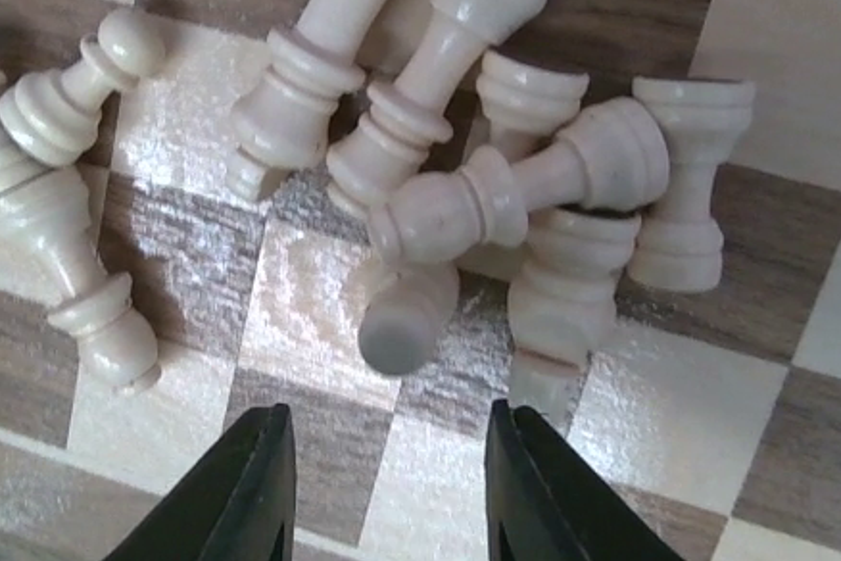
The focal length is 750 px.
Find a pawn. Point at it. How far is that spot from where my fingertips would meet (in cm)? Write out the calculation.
Where the fingertips would meet: pixel (388, 451), depth ≈ 9.5 cm
Pawn: pixel (48, 112), depth ≈ 12.2 cm
Ahead = object depth − fingertip depth = 12.2 − 9.5 = 2.7 cm
Right of the fingertips ≈ -5.5 cm
Down from the fingertips ≈ -4.6 cm
Straight-line distance = √(ahead² + right² + down²) = √(2.7² + (-5.5)² + (-4.6)²) = 7.7 cm
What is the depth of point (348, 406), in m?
0.138
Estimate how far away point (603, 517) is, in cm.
6.3
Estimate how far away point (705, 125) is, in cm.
10.5
